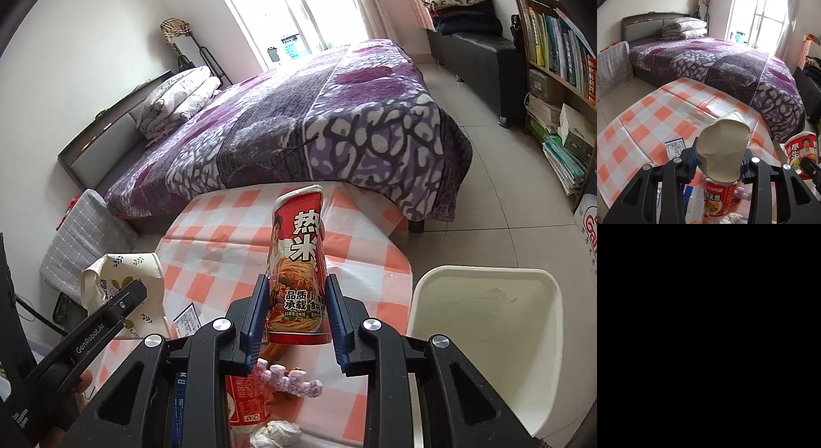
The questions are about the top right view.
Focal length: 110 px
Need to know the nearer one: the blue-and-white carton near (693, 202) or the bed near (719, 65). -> the blue-and-white carton
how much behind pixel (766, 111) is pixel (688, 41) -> approx. 28.5in
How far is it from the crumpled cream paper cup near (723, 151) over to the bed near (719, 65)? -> approx. 21.0in
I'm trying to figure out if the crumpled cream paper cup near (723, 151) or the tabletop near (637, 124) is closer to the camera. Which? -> the crumpled cream paper cup
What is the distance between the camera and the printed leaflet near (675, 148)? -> approx. 10.5in
